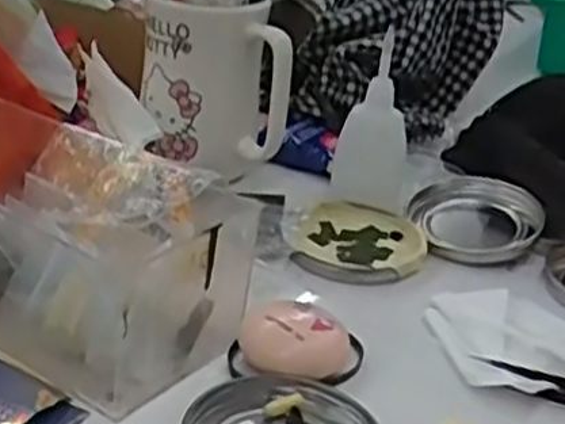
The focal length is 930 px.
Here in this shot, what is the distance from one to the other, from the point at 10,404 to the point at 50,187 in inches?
4.93

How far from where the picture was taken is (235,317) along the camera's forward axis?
1.427 ft

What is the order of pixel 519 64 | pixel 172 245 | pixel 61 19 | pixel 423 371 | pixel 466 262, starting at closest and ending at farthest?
pixel 172 245
pixel 423 371
pixel 466 262
pixel 61 19
pixel 519 64

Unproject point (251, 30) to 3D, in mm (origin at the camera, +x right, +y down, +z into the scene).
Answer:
(-18, -107, 548)

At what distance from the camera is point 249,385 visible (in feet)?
1.313

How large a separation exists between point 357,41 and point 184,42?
5.98 inches

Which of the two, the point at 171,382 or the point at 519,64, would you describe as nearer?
the point at 171,382

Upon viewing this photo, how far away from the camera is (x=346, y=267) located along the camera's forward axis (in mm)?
502

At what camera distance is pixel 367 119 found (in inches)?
22.46

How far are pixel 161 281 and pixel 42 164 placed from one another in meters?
0.130

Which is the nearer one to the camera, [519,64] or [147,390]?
[147,390]

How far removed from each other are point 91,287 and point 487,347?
19.7 centimetres

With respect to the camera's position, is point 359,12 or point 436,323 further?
point 359,12

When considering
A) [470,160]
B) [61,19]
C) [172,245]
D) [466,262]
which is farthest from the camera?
[61,19]

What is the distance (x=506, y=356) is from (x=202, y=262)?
6.14 inches

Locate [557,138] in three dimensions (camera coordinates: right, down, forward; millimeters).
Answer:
(223, -60, 767)

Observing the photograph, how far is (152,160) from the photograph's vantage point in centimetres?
43.0

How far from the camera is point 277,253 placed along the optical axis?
0.503 meters

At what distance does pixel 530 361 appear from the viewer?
0.436 meters

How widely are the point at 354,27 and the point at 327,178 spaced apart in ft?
0.401

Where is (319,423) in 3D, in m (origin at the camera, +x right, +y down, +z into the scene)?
(0.015, 0.088, 0.390)

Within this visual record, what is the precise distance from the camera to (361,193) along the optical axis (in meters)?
0.601

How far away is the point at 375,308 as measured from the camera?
0.470 meters
